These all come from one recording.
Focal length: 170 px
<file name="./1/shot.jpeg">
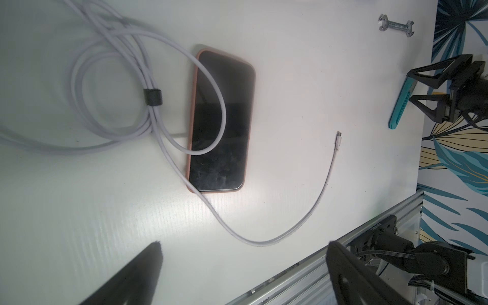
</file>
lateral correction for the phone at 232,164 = Left.
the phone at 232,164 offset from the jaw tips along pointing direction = 4.7in.
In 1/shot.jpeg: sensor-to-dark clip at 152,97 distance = 6.2in.
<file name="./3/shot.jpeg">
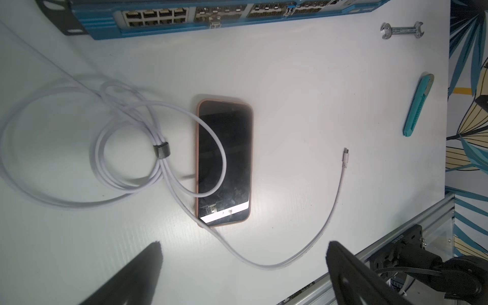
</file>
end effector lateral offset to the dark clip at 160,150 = Left by 3.5in.
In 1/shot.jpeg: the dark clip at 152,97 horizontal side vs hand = Left.
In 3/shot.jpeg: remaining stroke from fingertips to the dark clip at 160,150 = 4.0in.
